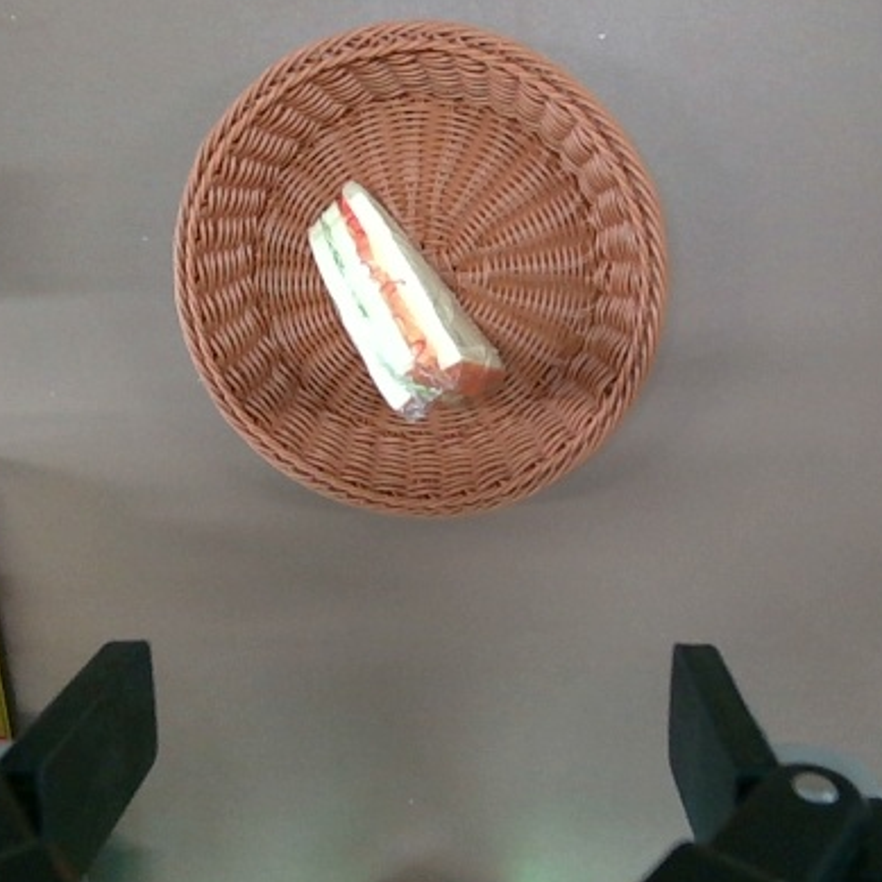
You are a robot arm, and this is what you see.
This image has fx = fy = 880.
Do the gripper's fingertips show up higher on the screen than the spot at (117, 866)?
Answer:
yes
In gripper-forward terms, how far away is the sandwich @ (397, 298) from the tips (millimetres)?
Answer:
roughly 331 mm
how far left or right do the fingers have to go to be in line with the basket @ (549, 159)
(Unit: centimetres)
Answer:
right: 5.5 cm
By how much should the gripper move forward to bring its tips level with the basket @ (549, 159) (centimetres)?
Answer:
roughly 40.3 cm
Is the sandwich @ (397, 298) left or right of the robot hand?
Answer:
left
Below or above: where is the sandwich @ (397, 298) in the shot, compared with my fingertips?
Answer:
above
